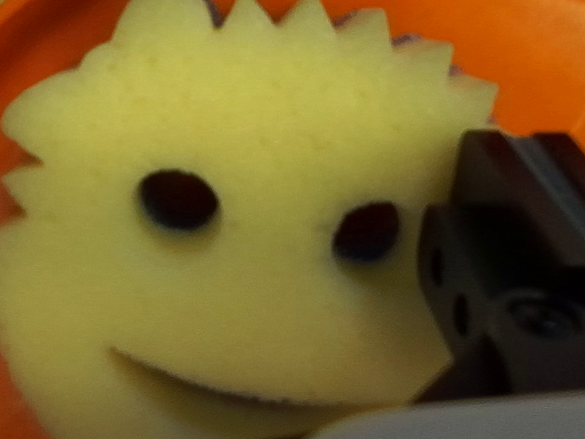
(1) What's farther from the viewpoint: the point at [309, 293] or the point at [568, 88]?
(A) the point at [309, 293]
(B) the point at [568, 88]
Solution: (B)
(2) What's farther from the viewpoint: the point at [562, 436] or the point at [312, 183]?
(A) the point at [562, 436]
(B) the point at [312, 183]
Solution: (B)
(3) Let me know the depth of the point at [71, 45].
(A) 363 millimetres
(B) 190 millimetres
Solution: (B)
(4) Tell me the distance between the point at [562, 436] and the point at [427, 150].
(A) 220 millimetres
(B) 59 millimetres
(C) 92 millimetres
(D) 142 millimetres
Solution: (C)
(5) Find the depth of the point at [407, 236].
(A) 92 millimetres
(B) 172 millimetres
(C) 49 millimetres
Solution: (B)
